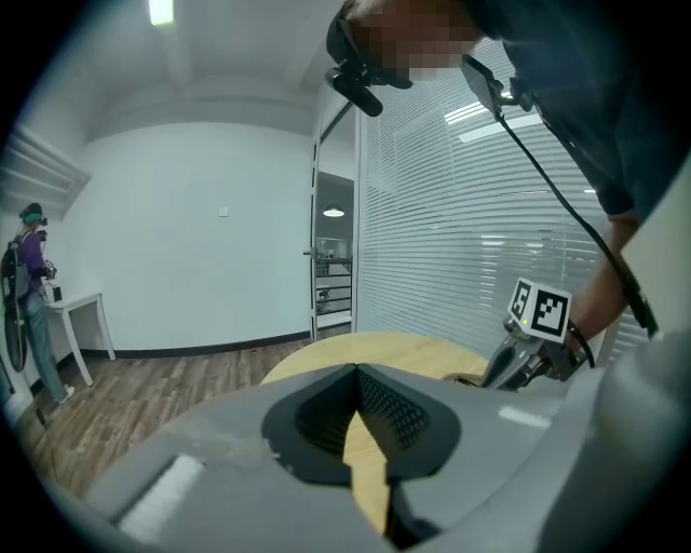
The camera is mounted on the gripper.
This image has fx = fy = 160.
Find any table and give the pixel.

x=421, y=351

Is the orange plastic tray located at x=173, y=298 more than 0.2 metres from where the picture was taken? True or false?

I don't see any orange plastic tray in this image.

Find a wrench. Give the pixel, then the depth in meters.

I don't see a wrench.

